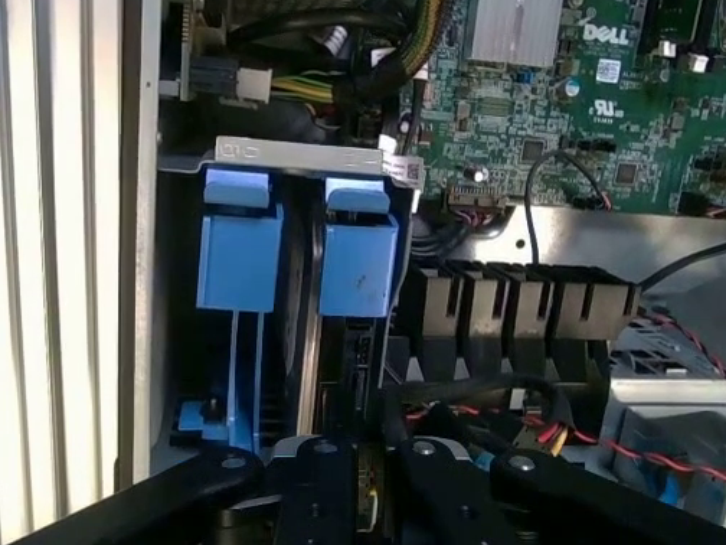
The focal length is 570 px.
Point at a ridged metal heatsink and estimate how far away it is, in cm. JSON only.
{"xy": [516, 20], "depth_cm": 27.8}
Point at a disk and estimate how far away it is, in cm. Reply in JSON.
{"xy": [298, 312], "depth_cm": 17.9}
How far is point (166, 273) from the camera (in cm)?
15.4
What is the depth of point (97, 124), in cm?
29.4
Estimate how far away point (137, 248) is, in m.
0.135
